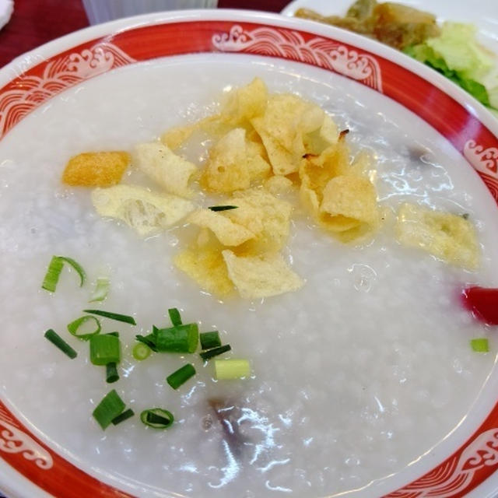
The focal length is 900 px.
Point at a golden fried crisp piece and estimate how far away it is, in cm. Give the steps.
Position in the image: (141, 208)
Edge pixels: (92, 199), (186, 215)
Size in pixels = √((186 - 92)² + (215 - 199)²) = 95 px
True size ≈ 3.3 cm
Distance from the camera = focal length · true size / size in pixels = 900 · 3.3 / 95 = 31.3 cm
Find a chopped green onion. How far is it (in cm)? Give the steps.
Position in the image: (113, 316)
Edge pixels: (83, 310), (136, 322)
Size in pixels = √((136 - 83)² + (322 - 310)²) = 54 px
True size ≈ 1.7 cm
Distance from the camera = focal length · true size / size in pixels = 900 · 1.7 / 54 = 28.3 cm
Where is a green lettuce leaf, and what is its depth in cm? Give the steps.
Position in the image: (461, 61)
Edge pixels: (429, 38), (497, 91)
Size in pixels = √((497 - 429)² + (91 - 38)²) = 86 px
True size ≈ 4.6 cm
Distance from the camera = focal length · true size / size in pixels = 900 · 4.6 / 86 = 48.1 cm
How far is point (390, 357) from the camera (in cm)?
28.7
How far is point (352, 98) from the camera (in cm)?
36.5
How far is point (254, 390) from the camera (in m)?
0.278
